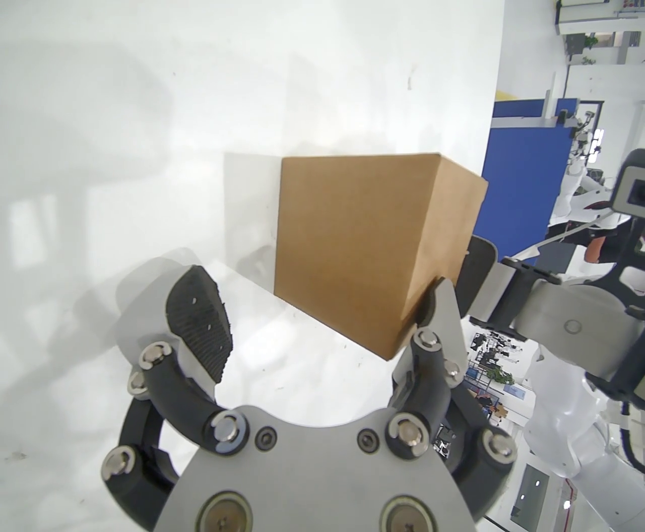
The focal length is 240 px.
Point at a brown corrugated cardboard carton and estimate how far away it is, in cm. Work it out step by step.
Position in the image: (370, 229)
Edge pixels: (334, 328), (391, 155)
Size in the image = √((391 - 334)² + (328 - 155)²) = 182 px
Actual size ≈ 8.3 cm
Distance from the camera = focal length · actual size / size in the image = 240 · 8.3 / 182 = 10.9 cm
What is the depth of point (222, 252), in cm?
11.9
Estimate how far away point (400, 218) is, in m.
0.095
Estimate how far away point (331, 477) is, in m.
0.051
